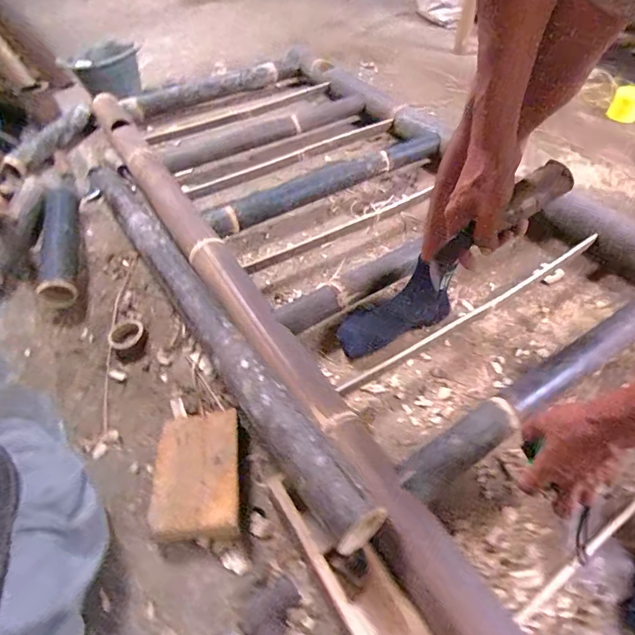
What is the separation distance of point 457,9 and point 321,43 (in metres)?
0.66

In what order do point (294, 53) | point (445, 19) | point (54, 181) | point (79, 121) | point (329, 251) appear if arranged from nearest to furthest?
point (329, 251) < point (54, 181) < point (79, 121) < point (294, 53) < point (445, 19)

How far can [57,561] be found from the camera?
0.48 m

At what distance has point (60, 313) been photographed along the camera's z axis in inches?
35.42

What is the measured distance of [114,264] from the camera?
3.211 feet

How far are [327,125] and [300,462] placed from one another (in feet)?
3.57

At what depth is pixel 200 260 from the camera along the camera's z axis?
83.9cm

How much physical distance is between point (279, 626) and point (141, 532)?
21.0cm

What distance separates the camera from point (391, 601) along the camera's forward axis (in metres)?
0.50

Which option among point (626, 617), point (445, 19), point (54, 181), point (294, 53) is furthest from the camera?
point (445, 19)

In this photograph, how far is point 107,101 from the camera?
1.34 meters

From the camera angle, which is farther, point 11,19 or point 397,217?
point 11,19

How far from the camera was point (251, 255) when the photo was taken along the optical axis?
96.0 centimetres

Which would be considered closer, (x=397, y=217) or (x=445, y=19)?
(x=397, y=217)

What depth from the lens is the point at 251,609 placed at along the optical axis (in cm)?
53.3

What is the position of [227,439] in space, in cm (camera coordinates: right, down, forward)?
(-13.1, 17.9, 62.9)

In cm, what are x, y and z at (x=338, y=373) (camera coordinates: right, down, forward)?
(3.8, 9.9, 74.6)

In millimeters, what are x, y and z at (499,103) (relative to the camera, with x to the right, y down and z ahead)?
(185, -217, 417)

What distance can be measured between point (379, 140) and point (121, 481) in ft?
3.77

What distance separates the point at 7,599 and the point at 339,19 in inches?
90.45

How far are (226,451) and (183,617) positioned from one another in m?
0.19

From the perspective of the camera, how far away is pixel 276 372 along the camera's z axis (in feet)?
2.07

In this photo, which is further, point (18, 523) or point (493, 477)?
point (493, 477)
